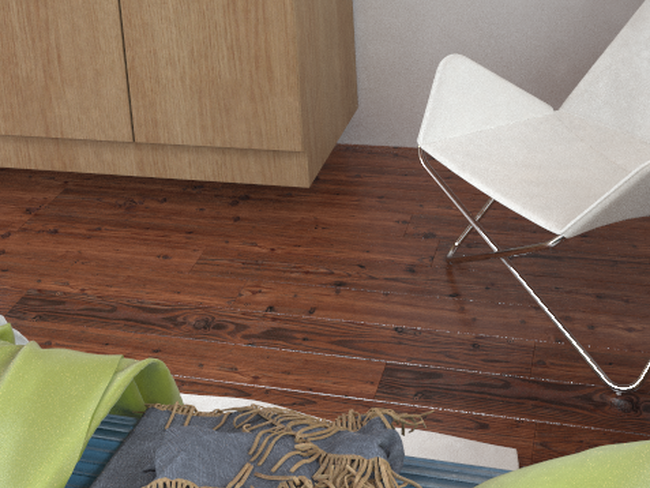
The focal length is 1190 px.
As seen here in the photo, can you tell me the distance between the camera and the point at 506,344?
252cm

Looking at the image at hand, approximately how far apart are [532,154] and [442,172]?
26.9 inches

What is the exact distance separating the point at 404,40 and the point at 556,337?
1092 mm

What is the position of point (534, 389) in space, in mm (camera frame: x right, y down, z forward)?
(389, 261, 2376)

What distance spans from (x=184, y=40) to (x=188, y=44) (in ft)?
0.05

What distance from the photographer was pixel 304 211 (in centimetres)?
310

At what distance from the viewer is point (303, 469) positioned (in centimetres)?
158

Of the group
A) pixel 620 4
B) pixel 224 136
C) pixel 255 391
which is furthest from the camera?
pixel 620 4

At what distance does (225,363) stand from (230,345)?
65 mm

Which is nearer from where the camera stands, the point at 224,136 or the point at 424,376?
the point at 424,376

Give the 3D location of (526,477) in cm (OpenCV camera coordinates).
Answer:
(22, 25, 141)

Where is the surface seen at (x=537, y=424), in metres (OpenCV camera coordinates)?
(0.38, 0.31, 2.28)

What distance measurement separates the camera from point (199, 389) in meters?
2.41

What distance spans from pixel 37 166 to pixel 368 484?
5.99 feet

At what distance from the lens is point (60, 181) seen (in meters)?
3.34

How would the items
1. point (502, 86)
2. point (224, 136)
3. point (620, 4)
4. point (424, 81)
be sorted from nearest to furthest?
point (502, 86), point (224, 136), point (620, 4), point (424, 81)

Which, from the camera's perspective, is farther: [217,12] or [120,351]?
[217,12]

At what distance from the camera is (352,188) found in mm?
3211

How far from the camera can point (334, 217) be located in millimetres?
3061

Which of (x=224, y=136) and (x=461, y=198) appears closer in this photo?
(x=224, y=136)

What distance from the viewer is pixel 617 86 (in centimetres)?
273

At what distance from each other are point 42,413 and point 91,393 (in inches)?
3.4

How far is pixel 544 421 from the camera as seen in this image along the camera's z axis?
7.50 feet
